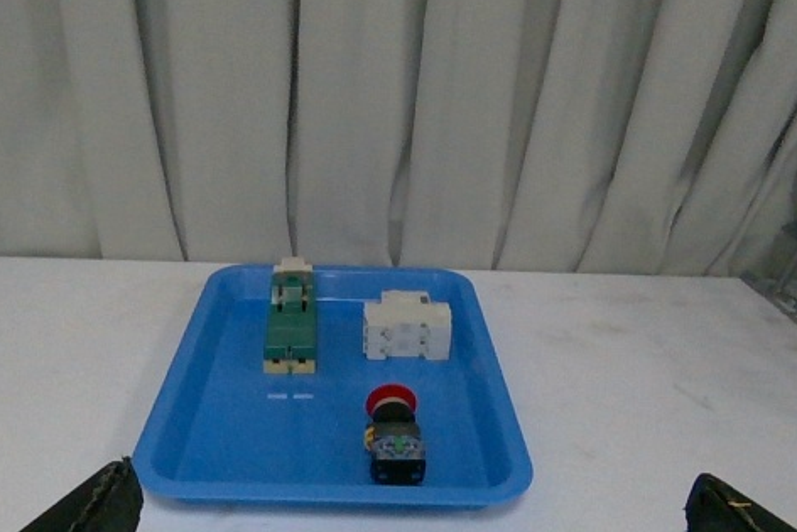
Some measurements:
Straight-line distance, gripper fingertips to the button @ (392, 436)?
14.2 inches.

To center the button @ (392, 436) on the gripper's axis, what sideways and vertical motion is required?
Right by 1.1 inches; down by 8.8 inches.

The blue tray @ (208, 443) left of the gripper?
Yes.

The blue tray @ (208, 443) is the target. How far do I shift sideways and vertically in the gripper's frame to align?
Left by 4.2 inches; down by 10.2 inches.

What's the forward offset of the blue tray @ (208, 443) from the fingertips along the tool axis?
12.5 inches.

